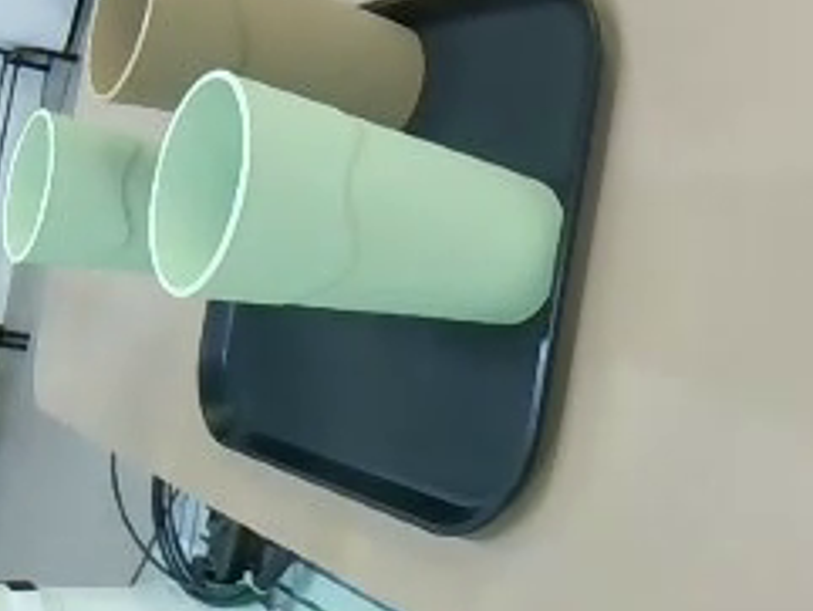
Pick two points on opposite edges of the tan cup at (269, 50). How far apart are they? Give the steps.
Physical size ≈ 17.1 cm
Edges: (95, 7), (419, 88)
Size in pixels = √((419 − 95)² + (88 − 7)²) = 334 px
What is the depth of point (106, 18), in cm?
59.0
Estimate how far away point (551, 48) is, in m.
0.535
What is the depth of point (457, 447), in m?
0.566
